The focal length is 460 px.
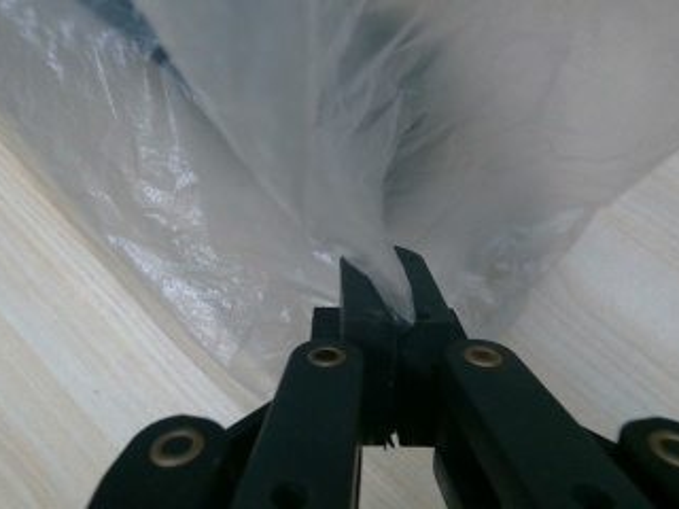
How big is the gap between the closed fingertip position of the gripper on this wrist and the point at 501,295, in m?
0.051

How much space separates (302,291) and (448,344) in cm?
8.4

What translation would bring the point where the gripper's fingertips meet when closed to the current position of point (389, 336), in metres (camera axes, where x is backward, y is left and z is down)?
(0.031, -0.001, 0.006)

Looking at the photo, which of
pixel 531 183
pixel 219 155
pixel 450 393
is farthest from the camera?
pixel 219 155

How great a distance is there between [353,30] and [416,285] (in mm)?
129

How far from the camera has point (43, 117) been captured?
0.189 m

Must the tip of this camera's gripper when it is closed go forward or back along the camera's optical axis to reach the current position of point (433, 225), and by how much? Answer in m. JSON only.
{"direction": "forward", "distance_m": 0.048}

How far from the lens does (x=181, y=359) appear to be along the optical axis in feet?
0.506

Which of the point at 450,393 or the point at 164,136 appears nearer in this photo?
the point at 450,393

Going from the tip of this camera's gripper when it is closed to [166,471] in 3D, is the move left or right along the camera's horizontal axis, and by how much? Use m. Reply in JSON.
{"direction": "left", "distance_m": 0.028}

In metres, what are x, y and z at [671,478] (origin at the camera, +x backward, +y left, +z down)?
(-0.052, -0.037, 0.025)

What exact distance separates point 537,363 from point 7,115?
22.6 cm

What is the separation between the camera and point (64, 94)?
0.625 ft

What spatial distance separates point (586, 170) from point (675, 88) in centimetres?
4.4

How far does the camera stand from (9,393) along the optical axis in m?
0.158

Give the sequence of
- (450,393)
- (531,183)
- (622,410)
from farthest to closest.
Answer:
(531,183) → (622,410) → (450,393)

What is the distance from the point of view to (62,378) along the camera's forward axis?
0.516ft

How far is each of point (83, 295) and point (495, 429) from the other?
0.156 m

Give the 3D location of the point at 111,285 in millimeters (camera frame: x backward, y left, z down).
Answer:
(-164, 82, 11)

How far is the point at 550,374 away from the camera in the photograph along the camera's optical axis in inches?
5.52

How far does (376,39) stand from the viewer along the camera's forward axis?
0.179 metres

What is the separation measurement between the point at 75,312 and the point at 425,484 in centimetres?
13.2

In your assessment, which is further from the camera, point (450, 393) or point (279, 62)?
point (279, 62)

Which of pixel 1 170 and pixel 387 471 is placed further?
pixel 1 170

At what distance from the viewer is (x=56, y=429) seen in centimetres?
15.3

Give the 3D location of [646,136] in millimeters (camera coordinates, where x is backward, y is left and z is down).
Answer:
(-156, -104, -40)

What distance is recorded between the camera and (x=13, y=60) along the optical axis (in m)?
0.198
